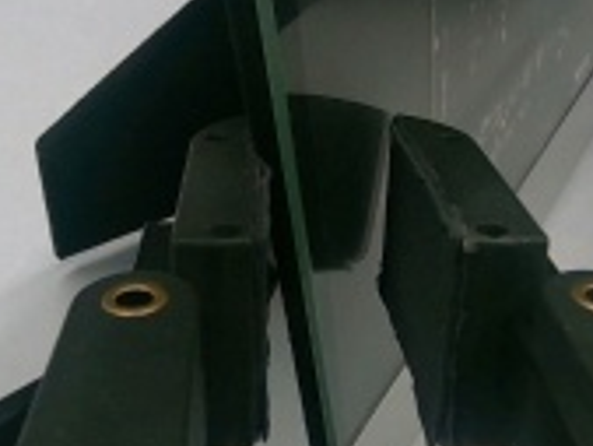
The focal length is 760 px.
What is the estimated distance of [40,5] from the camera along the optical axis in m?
0.272

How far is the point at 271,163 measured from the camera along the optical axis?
86 millimetres

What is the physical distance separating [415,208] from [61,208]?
11.1cm

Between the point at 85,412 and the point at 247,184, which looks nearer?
the point at 85,412

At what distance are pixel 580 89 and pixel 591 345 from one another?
14.9 centimetres

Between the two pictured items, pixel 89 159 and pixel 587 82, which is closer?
pixel 89 159

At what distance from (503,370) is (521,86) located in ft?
0.299

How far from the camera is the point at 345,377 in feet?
0.369

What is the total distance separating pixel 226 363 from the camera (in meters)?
0.082

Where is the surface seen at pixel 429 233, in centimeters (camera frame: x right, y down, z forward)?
(1.5, 0.1, 8.7)

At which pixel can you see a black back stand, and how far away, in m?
(117, 149), 0.173 m

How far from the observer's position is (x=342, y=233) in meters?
0.100

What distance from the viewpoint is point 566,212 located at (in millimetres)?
209

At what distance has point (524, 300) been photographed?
0.079 meters

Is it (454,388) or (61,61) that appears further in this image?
(61,61)

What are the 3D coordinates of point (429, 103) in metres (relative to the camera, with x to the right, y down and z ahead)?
(0.020, -0.018, 0.114)

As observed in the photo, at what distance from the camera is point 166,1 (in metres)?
0.277

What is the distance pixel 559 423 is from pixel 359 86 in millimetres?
46
